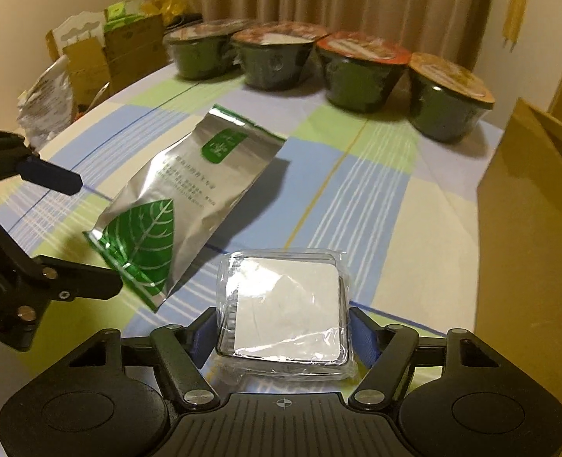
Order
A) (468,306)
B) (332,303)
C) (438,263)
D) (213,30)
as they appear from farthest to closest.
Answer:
(213,30), (438,263), (468,306), (332,303)

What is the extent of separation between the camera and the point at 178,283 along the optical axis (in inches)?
6.88

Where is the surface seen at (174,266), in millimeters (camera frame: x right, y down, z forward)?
(-65, 23, 169)

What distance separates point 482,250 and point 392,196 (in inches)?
3.51

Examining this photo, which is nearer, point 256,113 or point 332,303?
point 332,303

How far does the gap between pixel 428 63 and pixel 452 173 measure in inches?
6.21

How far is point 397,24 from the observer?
772 millimetres

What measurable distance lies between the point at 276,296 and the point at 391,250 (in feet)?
0.363

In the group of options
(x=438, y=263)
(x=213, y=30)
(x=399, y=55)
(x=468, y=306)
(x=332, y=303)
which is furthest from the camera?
(x=213, y=30)

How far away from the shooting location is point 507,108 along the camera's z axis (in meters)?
0.484

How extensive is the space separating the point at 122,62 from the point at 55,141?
26.40 inches

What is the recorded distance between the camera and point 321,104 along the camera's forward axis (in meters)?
0.341

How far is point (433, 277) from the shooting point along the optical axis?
0.183 metres

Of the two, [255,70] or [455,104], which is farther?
[255,70]

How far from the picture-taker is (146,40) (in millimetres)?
810

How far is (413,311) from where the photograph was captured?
0.544 feet

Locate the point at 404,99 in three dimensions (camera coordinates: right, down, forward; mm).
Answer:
(179, -190, 371)

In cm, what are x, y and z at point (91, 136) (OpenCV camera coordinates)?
(-23.4, -11.8, 29.5)

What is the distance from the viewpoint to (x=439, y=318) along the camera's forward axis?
162 mm

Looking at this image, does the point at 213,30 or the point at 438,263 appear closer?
the point at 438,263

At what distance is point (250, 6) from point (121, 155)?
43.44 inches

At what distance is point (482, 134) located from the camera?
336 mm

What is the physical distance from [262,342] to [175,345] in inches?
1.68
